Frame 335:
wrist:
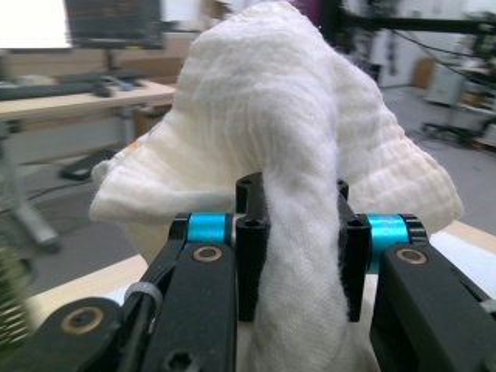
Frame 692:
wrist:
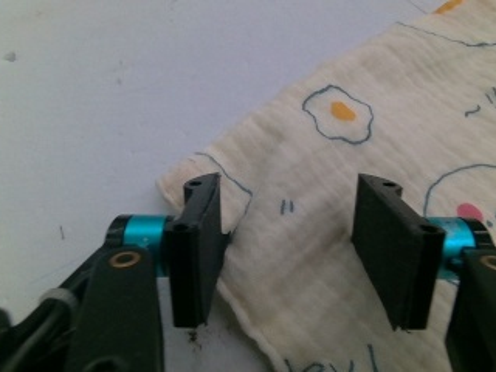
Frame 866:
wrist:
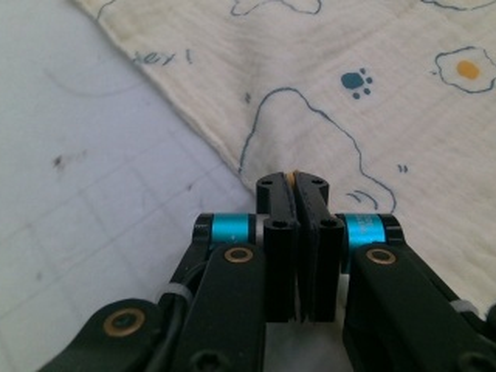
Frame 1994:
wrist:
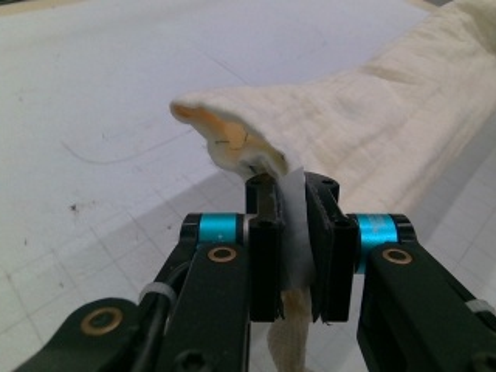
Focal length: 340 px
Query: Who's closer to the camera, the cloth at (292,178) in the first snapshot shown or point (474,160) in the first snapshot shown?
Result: the cloth at (292,178) in the first snapshot shown
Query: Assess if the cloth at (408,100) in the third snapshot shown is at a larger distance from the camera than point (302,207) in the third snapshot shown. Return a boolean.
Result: true
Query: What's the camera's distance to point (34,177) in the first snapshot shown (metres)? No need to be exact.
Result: approximately 2.1 meters
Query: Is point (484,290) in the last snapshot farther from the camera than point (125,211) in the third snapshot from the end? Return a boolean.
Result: true
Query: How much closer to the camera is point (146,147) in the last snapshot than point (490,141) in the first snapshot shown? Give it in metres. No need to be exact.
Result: 2.8 meters
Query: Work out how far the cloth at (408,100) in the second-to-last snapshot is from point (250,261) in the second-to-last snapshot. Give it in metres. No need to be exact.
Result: approximately 0.1 meters
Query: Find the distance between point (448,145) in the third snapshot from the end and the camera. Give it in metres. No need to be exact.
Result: approximately 0.1 meters
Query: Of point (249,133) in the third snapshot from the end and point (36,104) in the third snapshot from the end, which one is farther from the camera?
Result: point (36,104) in the third snapshot from the end
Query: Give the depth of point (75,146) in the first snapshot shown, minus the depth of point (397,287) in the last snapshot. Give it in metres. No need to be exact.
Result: 1.7 meters
